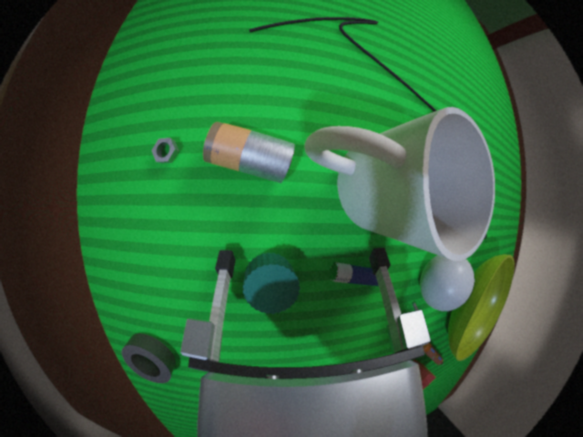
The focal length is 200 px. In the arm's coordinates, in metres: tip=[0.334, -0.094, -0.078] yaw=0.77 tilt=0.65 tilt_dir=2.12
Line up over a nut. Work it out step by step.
Nut: at (159, 148)
Where the gripper would land if lowered straight down: (299, 249)
Gap right in the picture ≈ -0.099 m
Gap up in the picture ≈ 0.075 m
Picture right, in the arm's axes = (cos(yaw), sin(yaw)) = (cos(0.77), sin(0.77)) = (0.718, 0.696)
Picture up, in the arm's axes = (-sin(yaw), cos(yaw)) = (-0.696, 0.718)
Move = gap right × picture right + gap up × picture up = -0.099 × (0.718, 0.696) + 0.075 × (-0.696, 0.718) = (-0.123, -0.015) m
Goal = tip + move = (0.334, -0.094) + (-0.123, -0.015) = (0.211, -0.109) m
Distance to move = √((-0.123)² + (-0.015)²) = 0.124 m
Lined up to begin with (within 0.02 m)? 0.124 ≥ 0.02, so no
